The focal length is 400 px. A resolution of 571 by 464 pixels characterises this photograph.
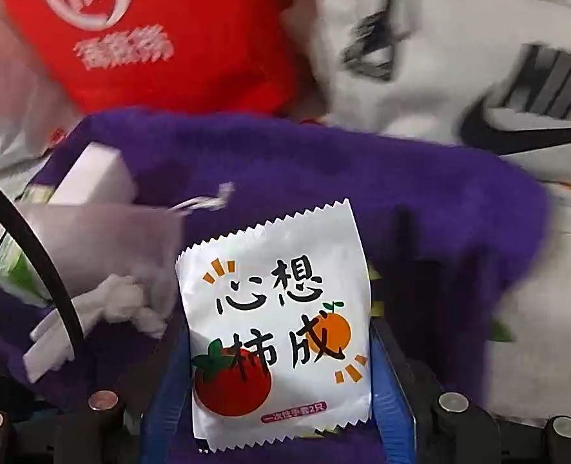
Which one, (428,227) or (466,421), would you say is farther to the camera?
(428,227)

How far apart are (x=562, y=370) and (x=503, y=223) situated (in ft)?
0.300

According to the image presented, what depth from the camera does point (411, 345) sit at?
18.8cm

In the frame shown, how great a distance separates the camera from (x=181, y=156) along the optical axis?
0.290 meters

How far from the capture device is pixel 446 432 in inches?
2.71

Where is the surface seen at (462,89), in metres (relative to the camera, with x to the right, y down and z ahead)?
(0.097, -0.078, 0.192)

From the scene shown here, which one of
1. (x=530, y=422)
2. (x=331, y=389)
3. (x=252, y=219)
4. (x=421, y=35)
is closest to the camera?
(x=331, y=389)

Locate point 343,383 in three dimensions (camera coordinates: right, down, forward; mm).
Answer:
(17, 43, 106)

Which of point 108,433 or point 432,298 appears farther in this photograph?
point 432,298

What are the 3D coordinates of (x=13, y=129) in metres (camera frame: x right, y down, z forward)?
(-0.271, -0.101, 0.319)

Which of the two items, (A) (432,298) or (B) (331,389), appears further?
(A) (432,298)

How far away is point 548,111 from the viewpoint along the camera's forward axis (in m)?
0.179

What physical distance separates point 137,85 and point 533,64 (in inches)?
10.95

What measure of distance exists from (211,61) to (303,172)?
9.8cm

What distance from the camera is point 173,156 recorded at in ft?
0.957

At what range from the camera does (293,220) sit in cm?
11.3

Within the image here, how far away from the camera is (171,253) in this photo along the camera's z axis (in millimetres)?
223

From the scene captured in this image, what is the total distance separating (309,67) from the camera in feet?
0.918

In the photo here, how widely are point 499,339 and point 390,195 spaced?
107 mm

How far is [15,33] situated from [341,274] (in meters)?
0.407

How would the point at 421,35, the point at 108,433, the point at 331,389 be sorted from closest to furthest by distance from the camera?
the point at 108,433 → the point at 331,389 → the point at 421,35

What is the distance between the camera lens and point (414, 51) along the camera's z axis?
0.193 meters

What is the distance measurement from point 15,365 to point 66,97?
0.936 ft
